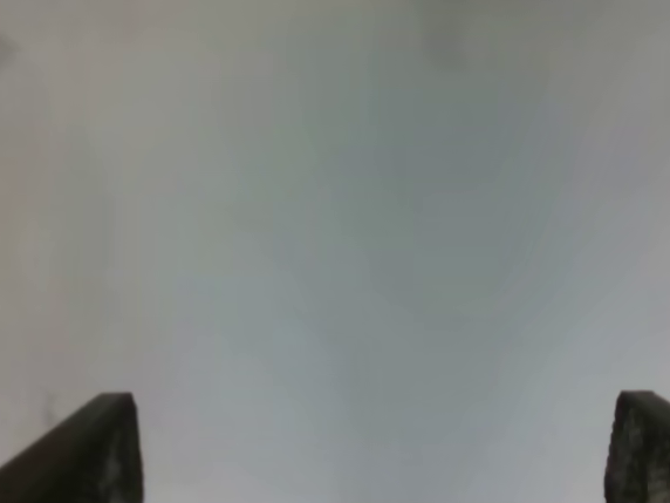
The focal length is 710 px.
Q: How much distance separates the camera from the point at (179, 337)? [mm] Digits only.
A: 244
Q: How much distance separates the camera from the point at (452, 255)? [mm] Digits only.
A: 223
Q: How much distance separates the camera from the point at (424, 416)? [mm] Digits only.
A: 241
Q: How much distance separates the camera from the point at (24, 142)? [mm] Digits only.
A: 230
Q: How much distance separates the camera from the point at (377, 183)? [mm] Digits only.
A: 220
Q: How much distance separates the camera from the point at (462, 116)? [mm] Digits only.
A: 211
